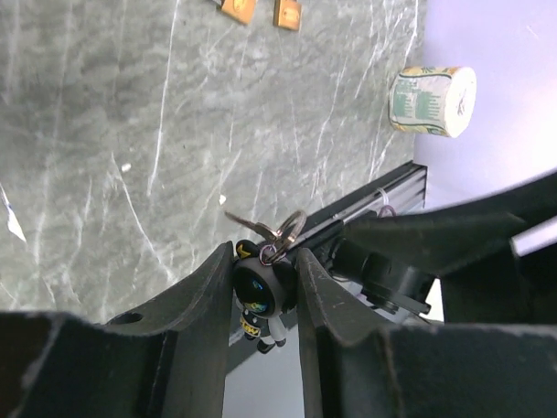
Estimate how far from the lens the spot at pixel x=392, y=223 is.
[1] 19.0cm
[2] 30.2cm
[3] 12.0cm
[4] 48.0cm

[1] 19.0cm

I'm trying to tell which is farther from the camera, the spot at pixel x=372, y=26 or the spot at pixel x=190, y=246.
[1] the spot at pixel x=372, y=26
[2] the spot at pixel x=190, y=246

[1] the spot at pixel x=372, y=26

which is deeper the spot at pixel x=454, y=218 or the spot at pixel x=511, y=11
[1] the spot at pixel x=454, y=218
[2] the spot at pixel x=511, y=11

[2] the spot at pixel x=511, y=11

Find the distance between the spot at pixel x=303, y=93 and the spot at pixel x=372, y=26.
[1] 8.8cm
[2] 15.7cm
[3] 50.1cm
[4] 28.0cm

[2] 15.7cm

